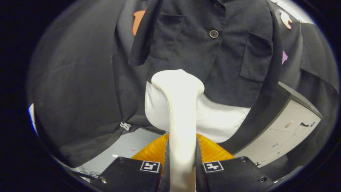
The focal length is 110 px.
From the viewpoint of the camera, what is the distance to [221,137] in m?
0.308

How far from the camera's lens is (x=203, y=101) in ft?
0.889

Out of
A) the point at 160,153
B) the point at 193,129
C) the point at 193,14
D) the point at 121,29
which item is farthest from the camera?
the point at 121,29

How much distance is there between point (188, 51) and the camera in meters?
0.233

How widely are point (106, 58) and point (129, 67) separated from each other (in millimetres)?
232

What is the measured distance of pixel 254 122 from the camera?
30.2cm

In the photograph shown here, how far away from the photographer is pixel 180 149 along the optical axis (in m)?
0.103

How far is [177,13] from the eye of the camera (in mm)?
196

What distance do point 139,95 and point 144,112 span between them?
28.6 centimetres

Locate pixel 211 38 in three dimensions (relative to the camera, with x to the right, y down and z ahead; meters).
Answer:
(0.094, -0.160, 0.204)

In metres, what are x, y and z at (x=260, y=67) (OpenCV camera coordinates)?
(0.238, -0.087, 0.192)

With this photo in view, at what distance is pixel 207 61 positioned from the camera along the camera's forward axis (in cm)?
22.6

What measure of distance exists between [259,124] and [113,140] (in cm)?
132.1

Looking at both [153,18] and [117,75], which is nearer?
[153,18]

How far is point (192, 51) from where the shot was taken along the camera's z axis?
230mm

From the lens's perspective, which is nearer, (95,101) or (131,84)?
(95,101)

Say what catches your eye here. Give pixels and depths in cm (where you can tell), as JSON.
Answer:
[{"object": "white mannequin torso", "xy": [221, 120], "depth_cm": 28.0}, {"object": "pale grey cabinet", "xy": [293, 127]}, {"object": "black short-sleeved button-front jacket", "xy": [208, 38], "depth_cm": 20.7}, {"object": "white plastic garment steamer", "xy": [179, 110], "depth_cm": 13.1}]

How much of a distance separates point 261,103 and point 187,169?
1.227 feet
